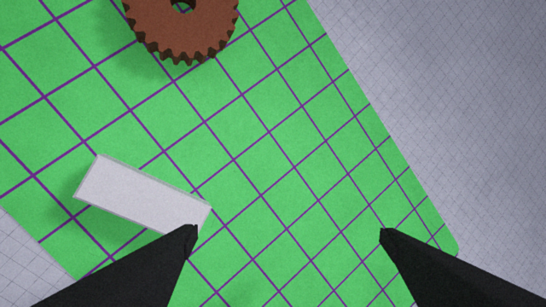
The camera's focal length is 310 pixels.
### Estimate depth: the gear seen at (182, 27).
around 166 millimetres

### The point at (365, 8): more than 100 millimetres from the lens or not? Return a boolean.
true

### I'd like the distance from the camera to the block seen at (140, 196).
around 158 millimetres

### Tell me the distance from the viewpoint to the point at (86, 274).
around 169 millimetres

### How much extra distance from the camera does the point at (390, 163) have compared with the point at (231, 217)?
around 37 millimetres

### Distance between the gear seen at (182, 27) and the block seen at (140, 196) please
around 92 millimetres

### What is the distance between the point at (390, 163) and the point at (365, 8), measured point to point?
around 114 millimetres

### How far away from the viewer does the point at (84, 225) sit?
around 169 millimetres

